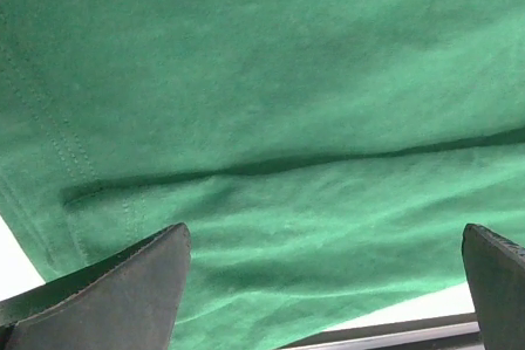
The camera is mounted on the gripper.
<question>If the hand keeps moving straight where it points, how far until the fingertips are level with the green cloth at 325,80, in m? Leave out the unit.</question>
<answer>0.054</answer>
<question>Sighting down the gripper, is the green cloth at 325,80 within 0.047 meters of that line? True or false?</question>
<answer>true</answer>
